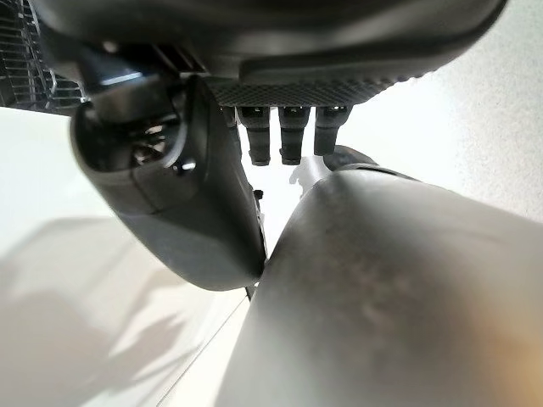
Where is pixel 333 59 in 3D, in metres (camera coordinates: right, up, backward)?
(0.014, 0.035, -0.059)

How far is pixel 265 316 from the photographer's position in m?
0.069

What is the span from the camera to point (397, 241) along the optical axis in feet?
0.284

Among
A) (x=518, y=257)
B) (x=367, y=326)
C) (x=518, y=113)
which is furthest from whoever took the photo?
(x=518, y=113)

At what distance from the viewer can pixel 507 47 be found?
0.519 m

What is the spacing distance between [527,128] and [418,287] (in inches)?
27.06

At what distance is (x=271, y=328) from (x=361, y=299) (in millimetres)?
23

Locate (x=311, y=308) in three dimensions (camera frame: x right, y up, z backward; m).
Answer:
(0.010, -0.024, -0.063)

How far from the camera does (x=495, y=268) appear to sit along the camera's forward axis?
0.235 feet

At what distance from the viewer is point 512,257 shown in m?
0.077

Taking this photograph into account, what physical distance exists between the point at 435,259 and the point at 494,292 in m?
0.015

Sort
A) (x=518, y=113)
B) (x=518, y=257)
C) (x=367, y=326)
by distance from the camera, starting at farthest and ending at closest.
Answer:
(x=518, y=113), (x=518, y=257), (x=367, y=326)

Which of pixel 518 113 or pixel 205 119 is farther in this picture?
pixel 518 113

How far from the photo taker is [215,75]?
6.2 centimetres

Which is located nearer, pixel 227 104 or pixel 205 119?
pixel 205 119

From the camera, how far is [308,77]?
0.066m

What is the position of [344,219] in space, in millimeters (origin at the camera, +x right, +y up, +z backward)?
(28, -3, -99)

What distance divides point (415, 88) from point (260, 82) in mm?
679

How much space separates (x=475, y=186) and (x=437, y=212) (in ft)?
1.989

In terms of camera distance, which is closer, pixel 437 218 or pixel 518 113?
pixel 437 218

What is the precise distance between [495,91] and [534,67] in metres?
0.078

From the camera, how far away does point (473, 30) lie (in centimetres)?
5.4

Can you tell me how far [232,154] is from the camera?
69 mm
